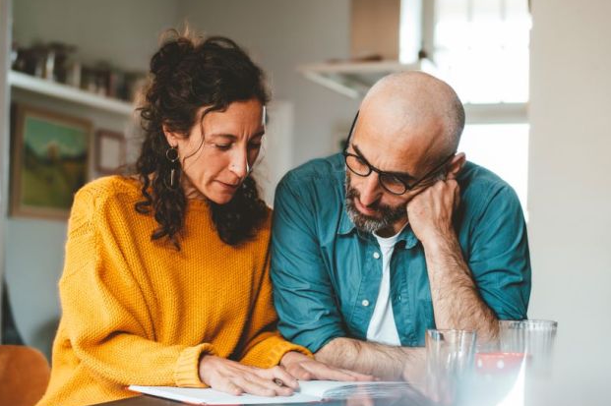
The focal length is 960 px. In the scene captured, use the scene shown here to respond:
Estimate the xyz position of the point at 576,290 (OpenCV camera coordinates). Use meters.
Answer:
(0.90, 0.29, 3.14)

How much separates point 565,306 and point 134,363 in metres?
1.99

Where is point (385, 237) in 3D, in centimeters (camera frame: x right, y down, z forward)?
(17, 7, 200)

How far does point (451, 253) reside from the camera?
6.24 feet

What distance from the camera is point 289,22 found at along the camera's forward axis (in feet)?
23.7

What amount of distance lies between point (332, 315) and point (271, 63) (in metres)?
5.50

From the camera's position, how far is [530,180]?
319 centimetres

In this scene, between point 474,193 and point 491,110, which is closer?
point 474,193

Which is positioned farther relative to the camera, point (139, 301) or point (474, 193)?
point (474, 193)

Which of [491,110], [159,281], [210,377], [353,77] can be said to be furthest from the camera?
[491,110]

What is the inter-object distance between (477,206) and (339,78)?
318 cm

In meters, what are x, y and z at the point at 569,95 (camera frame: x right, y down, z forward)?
(0.89, -0.36, 3.21)

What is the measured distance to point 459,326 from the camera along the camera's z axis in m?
1.83

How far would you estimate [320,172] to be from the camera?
2057 mm

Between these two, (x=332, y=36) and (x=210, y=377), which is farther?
(x=332, y=36)

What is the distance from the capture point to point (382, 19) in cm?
518

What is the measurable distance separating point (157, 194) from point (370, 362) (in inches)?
19.7

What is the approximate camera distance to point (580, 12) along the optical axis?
3.22 m

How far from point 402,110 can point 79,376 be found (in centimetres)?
80

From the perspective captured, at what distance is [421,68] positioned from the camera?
506 cm

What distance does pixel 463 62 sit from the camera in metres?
6.94

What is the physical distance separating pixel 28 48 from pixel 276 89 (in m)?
2.16

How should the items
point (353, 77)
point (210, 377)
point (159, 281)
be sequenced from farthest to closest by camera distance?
point (353, 77) → point (159, 281) → point (210, 377)
